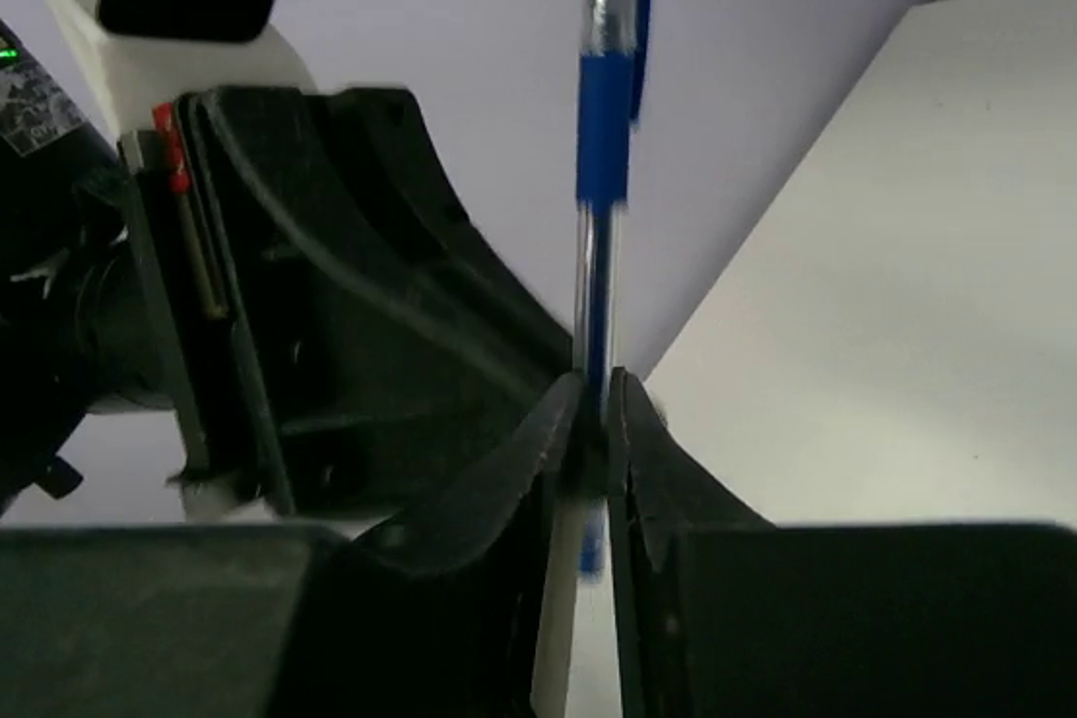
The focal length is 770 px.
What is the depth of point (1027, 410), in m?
0.402
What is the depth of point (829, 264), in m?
0.598
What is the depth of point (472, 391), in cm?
16.0
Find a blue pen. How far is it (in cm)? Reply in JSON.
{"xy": [610, 74], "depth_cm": 13.6}
